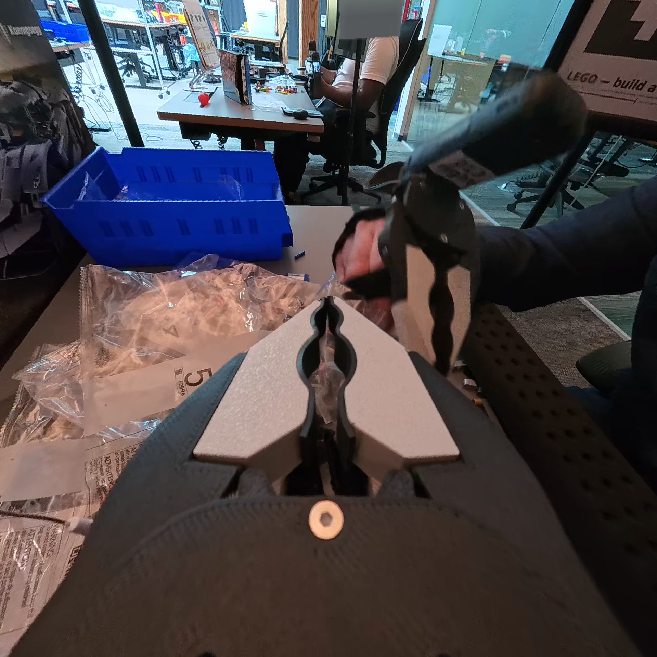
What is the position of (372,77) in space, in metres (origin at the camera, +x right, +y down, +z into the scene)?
(0.234, -1.328, 1.458)

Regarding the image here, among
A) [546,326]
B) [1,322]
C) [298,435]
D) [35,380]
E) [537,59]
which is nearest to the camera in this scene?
[298,435]

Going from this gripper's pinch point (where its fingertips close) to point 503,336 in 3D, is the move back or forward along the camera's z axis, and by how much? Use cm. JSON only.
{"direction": "forward", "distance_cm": 20.1}

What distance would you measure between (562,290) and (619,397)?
172mm

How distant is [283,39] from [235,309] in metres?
6.40

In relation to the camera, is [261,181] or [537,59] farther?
[537,59]

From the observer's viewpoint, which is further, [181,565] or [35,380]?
[35,380]

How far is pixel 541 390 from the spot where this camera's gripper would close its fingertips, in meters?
0.29

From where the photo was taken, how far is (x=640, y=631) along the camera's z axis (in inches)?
7.18

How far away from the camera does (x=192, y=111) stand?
4.218 ft

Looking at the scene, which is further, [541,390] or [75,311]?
[75,311]

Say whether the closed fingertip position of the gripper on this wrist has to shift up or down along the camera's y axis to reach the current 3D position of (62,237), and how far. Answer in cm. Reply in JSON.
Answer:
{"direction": "up", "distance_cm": 11.0}

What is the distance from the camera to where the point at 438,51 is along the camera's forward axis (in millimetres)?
3305

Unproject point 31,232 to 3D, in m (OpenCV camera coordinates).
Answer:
(-0.357, -0.116, 0.331)

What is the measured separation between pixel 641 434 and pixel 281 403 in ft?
1.55

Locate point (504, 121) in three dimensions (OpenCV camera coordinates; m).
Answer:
(0.094, -0.111, 0.147)

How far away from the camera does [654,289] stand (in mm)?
300

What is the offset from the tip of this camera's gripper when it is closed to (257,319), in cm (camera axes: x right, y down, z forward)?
(-8.8, 0.4, 19.0)

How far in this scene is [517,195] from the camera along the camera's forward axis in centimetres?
261.0

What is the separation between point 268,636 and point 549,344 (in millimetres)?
1772

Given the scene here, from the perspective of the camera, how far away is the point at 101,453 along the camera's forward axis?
188mm

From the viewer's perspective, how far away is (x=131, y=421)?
0.649 ft

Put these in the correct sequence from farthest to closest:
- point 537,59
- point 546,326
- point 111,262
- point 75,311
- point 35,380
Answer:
point 537,59, point 546,326, point 111,262, point 75,311, point 35,380

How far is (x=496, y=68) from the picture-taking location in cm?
328.4

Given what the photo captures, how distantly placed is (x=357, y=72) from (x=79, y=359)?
170.8 centimetres

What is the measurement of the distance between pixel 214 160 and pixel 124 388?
454mm

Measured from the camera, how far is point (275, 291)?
36.4 cm
